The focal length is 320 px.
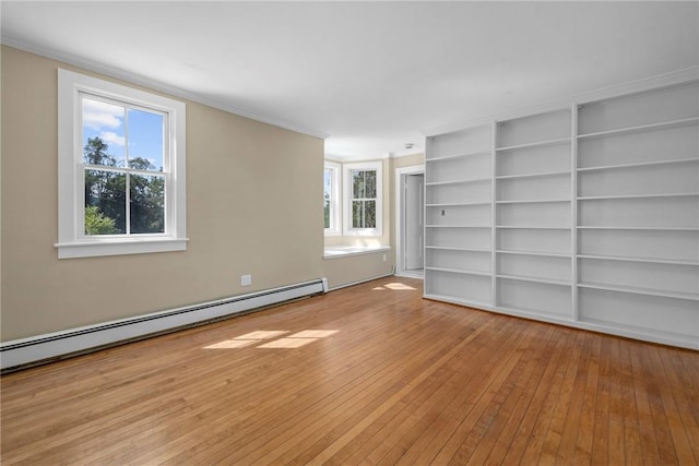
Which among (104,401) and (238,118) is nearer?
(104,401)

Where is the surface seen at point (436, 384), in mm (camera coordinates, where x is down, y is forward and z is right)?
(1116, 2389, 638)

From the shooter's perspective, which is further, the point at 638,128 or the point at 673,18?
the point at 638,128

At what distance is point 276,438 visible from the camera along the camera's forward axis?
1803 mm

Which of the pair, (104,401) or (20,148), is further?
(20,148)

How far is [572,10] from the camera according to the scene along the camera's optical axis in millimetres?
2197

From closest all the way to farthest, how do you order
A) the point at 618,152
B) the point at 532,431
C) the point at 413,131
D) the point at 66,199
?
the point at 532,431 → the point at 66,199 → the point at 618,152 → the point at 413,131

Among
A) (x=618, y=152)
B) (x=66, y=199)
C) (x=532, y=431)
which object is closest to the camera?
(x=532, y=431)

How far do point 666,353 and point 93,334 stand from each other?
17.2 feet

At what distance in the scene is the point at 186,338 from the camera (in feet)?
10.9

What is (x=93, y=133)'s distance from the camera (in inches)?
120

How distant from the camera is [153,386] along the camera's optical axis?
2352mm

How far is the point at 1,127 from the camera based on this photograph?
2521 millimetres

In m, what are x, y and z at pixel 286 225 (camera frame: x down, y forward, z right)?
(-0.11, 4.82, -0.93)

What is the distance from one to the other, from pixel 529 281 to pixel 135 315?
14.8 feet

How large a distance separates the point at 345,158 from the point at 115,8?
5228mm

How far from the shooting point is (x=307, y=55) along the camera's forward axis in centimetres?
280

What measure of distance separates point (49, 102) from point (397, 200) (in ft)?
18.1

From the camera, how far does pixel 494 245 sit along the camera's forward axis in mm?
4309

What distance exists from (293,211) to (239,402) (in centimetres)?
313

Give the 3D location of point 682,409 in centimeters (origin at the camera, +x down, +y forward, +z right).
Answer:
(114, 209, 214)

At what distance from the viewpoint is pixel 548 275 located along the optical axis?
4004 mm

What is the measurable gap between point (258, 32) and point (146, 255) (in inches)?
94.9
